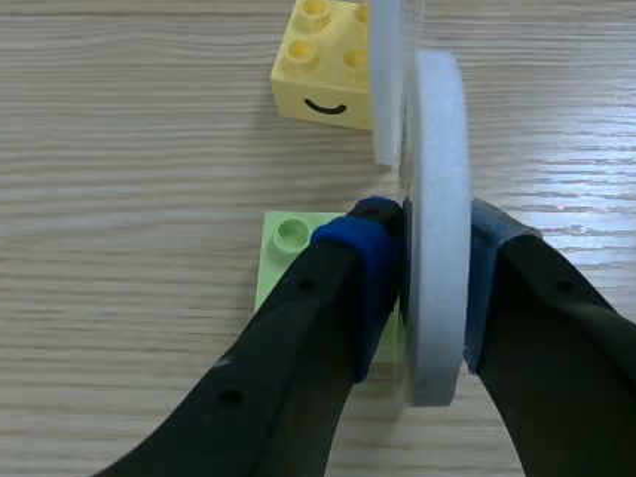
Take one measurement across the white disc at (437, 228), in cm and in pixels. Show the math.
Physical span ≈ 1.1 cm
Opposite edges: (410, 228), (470, 228)
Span in pixels = 470 - 410 = 60 px
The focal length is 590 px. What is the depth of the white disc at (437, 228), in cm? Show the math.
Distance from the camera = focal length * physical span / span in pixels = 590 * 1.1 / 60 = 10.8 cm
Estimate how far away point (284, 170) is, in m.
0.18
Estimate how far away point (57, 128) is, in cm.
18.7
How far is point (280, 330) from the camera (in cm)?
9.8
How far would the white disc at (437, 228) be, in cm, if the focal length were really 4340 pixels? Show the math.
Distance from the camera = focal length * physical span / span in pixels = 4340 * 1.1 / 60 = 79.6 cm
